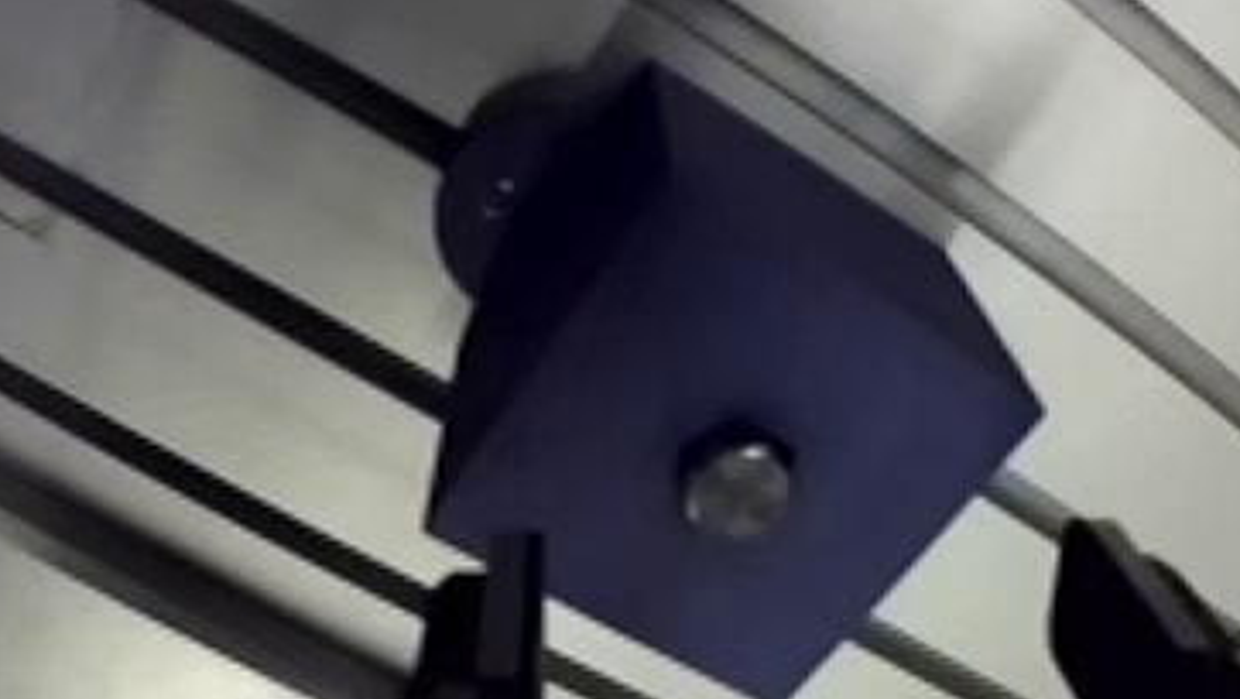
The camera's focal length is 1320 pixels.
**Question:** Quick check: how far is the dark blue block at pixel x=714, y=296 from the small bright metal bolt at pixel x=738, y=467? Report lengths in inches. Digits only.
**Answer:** 1

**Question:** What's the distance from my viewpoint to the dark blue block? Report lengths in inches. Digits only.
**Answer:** 8

